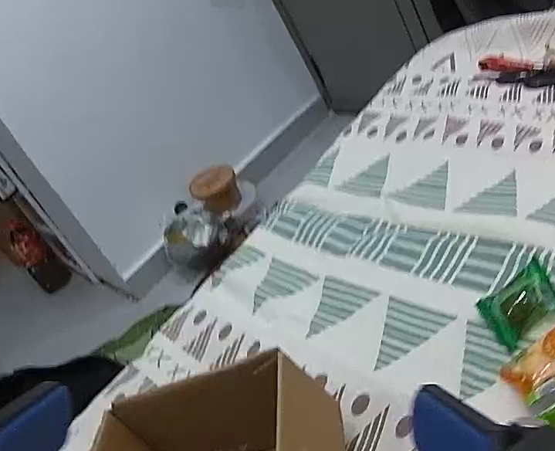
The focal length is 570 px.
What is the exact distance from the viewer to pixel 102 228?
4.993ft

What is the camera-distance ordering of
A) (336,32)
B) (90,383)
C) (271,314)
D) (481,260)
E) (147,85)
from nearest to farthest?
(481,260), (271,314), (90,383), (147,85), (336,32)

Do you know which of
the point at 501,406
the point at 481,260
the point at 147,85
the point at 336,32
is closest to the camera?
the point at 501,406

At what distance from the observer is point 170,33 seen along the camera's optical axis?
5.128 feet

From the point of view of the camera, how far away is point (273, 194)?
1711 millimetres

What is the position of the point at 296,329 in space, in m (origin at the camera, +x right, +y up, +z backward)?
(0.017, -0.094, -0.522)

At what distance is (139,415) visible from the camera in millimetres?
409

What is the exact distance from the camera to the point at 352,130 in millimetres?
755

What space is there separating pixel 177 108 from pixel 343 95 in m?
0.587

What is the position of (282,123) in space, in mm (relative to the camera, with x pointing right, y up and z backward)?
(19, 332, -1857)

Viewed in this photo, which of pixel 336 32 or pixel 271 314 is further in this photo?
pixel 336 32

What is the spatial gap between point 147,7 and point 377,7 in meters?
0.644

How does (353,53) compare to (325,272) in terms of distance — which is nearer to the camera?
(325,272)

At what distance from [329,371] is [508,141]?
0.313m

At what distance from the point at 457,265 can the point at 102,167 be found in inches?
47.26

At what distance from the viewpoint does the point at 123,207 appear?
1.551 meters

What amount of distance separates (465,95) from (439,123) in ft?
0.197

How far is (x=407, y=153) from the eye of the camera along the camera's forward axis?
2.143 ft

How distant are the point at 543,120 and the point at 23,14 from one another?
4.070 feet

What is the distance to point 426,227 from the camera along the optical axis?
1.786 ft

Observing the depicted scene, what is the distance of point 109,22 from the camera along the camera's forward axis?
143.9cm

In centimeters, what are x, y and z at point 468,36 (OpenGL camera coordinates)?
(27.7, 27.2, -77.2)
